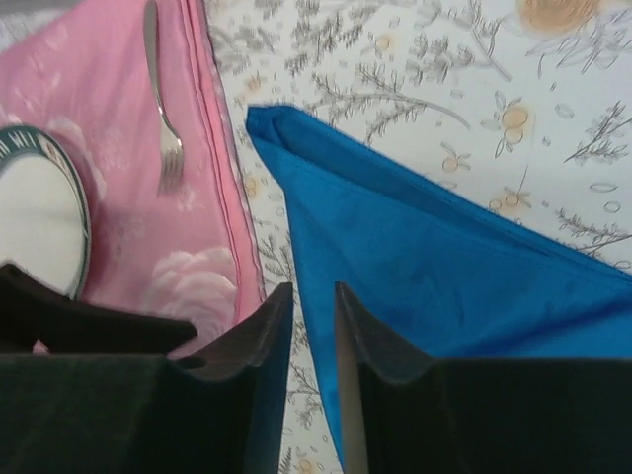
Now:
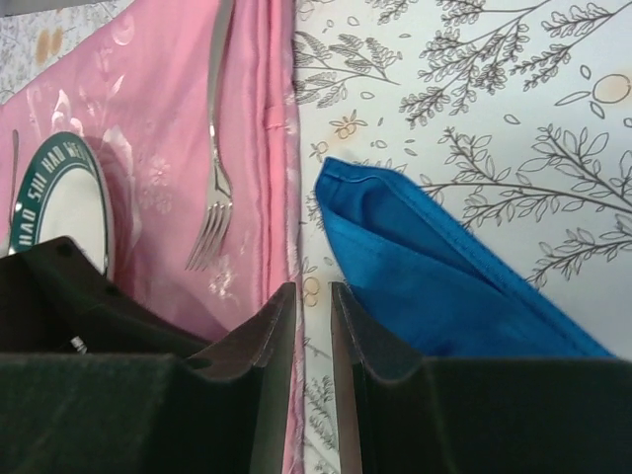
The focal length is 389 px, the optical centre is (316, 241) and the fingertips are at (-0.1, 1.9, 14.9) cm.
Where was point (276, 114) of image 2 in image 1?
[207, 81]
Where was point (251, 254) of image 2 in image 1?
[206, 173]
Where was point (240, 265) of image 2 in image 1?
[199, 182]
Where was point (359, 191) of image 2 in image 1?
[270, 119]
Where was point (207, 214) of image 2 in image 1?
[164, 159]
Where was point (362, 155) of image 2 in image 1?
[267, 98]
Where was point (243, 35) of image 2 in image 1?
[176, 30]
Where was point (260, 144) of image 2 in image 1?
[200, 101]
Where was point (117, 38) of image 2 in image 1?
[50, 42]
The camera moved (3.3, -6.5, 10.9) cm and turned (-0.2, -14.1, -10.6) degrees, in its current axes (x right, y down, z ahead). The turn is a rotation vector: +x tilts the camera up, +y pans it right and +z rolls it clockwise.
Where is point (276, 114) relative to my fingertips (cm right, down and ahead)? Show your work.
Match in image 1: (207, 81)
Lens distortion: small
Corrected for the turn = (207, 81) rotated by (0.2, 14.1, 10.6) degrees = (335, 76)
Parallax in x = 335 − 276 = 59 px
Pixels from centre = 335 − 316 = 19 px
Depth = (focal length × move right − pixels from centre × move ahead) / parallax = (389 × 3.3 − 19 × 10.9) / 59 = (1283.7 − 207.1) / 59 = 1076.6 / 59 = 18.2 cm
Right of the camera = (x − centre x) × depth / focal length = (276 − 316) × 18.2 / 389 = -1.9 cm
Down from the camera = (y − centre y) × depth / focal length = (114 − 241) × 18.2 / 389 = -5.9 cm
From the fingertips = (right, down, depth) − fingertips = (-1.9, -5.9, 18.2) − (-0.1, 1.9, 14.9) = (-1.8, -7.8, 3.3) cm
Between the fingers? no
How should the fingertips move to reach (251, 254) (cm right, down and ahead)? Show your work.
Match in image 1: (206, 173)
Lens distortion: small
Corrected for the turn = (206, 173) rotated by (0.2, 14.1, 10.6) degrees = (318, 164)
Parallax in y = 164 − 254 = -90 px
Pixels from centre = 164 − 241 = -77 px
Depth = (focal length × move down − pixels from centre × move ahead) / parallax = (389 × (-6.5) − (-77) × 10.9) / (-90) = (-2528.5 − (-839.3)) / (-90) = -1689.2 / (-90) = 18.8 cm
Right of the camera = (x − centre x) × depth / focal length = (251 − 316) × 18.8 / 389 = -3.1 cm
Down from the camera = (y − centre y) × depth / focal length = (254 − 241) × 18.8 / 389 = 0.6 cm
From the fingertips = (right, down, depth) − fingertips = (-3.1, 0.6, 18.8) − (-0.1, 1.9, 14.9) = (-3.0, -1.3, 3.9) cm
Between the fingers? no
